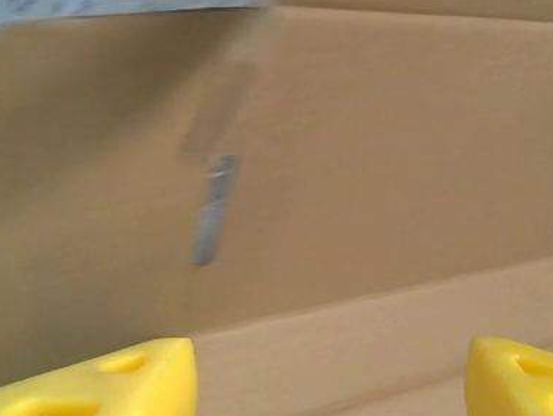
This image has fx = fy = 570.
**Give the horizontal offset in the image from the fingertips to the cardboard at 432,141. Give it in centimetres.**
Right 3.7 centimetres

**Still short of the cardboard at 432,141 after the jaws advance 6.1 centimetres straight ahead? (yes/no)**
Yes

